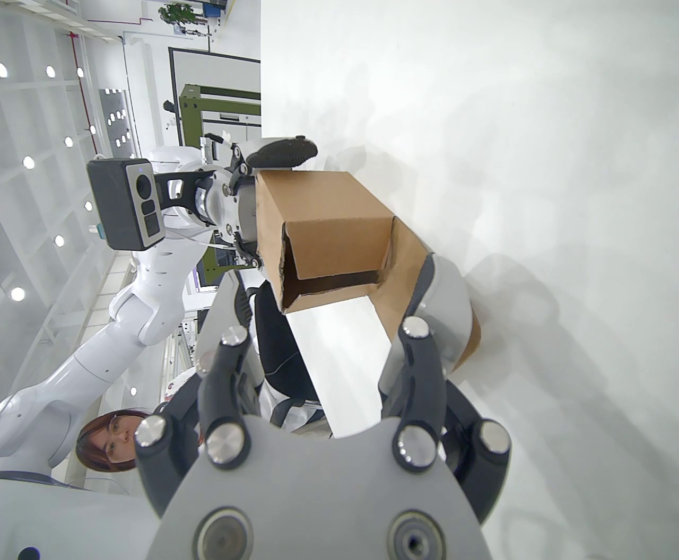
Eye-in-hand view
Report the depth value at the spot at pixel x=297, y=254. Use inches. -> around 6.0 inches
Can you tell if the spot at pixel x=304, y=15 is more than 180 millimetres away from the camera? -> yes
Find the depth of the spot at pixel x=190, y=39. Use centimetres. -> around 392.0 centimetres
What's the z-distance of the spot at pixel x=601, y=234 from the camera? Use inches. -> around 3.0 inches
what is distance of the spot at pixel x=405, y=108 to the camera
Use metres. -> around 0.155 metres
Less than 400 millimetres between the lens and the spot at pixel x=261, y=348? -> no
